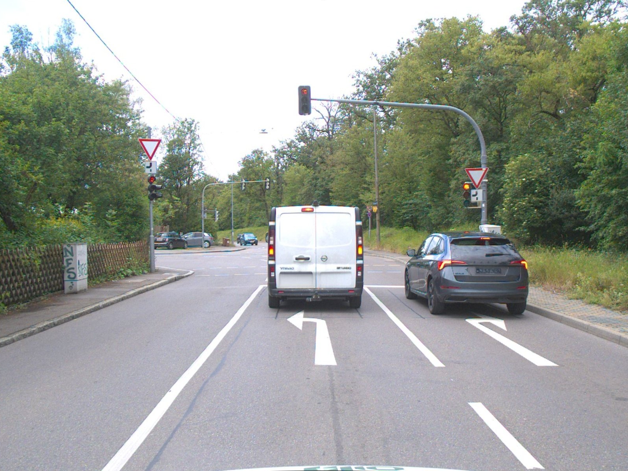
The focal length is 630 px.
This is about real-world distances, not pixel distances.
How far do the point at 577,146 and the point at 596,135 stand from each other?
3.43 m

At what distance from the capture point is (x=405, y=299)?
45.9 feet

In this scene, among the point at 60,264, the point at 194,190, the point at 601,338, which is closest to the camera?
the point at 601,338

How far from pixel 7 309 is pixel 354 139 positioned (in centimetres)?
6356

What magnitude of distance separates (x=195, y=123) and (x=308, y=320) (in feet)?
216

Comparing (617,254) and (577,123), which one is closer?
(617,254)

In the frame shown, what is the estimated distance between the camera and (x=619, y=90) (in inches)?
661

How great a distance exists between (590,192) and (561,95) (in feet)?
25.5

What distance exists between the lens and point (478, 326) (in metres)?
10.0

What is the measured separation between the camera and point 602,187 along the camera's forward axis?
20.7m

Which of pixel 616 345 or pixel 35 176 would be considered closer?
pixel 616 345

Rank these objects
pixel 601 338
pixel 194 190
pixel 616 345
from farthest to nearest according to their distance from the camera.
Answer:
pixel 194 190 > pixel 601 338 > pixel 616 345

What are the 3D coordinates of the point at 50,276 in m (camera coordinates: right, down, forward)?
(-5.79, 0.86, 14.01)

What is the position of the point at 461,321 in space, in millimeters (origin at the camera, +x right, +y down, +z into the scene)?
(2479, 1379, 10620)

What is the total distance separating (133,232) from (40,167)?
29.8ft

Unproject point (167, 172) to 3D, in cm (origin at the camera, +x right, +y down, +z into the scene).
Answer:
(-1658, -679, 7180)

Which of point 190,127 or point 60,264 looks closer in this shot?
point 60,264

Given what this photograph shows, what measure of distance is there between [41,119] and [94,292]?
4.03 meters

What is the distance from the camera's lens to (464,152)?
31256mm

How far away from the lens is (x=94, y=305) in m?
12.9

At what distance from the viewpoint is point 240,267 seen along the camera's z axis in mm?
26668

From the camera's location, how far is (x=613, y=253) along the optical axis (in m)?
19.6

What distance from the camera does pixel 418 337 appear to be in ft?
29.7
